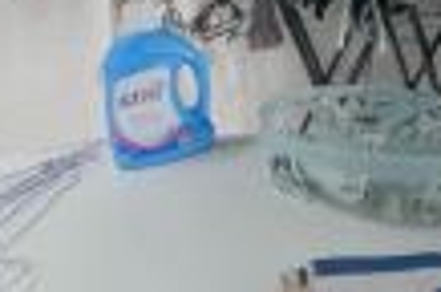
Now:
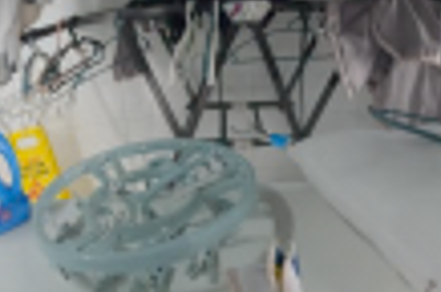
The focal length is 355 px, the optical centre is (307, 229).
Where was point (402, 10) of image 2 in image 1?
out of view
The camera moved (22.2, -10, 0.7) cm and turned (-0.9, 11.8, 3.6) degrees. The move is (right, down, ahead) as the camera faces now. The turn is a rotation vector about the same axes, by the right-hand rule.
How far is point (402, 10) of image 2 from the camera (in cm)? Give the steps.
Same point in image 1: out of view, so can't triangulate
Depth: about 84.1 cm
